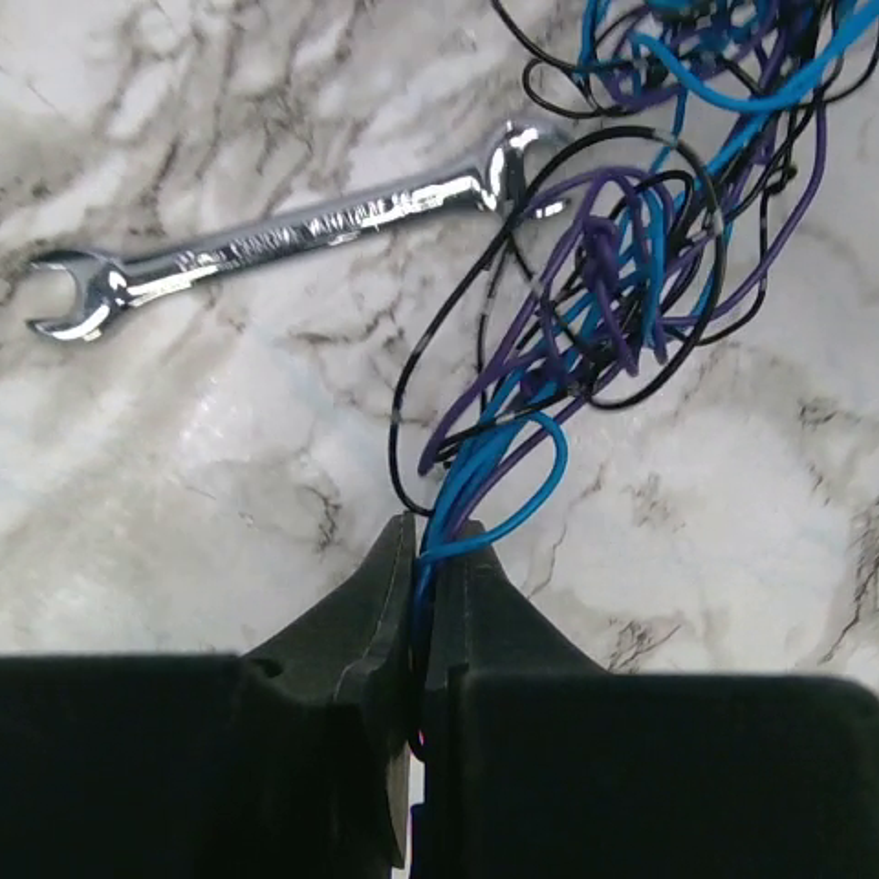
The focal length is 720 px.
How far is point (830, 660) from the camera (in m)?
0.229
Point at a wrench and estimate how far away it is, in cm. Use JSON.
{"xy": [488, 178], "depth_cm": 19.7}
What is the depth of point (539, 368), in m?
0.141
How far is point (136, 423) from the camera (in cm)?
18.9
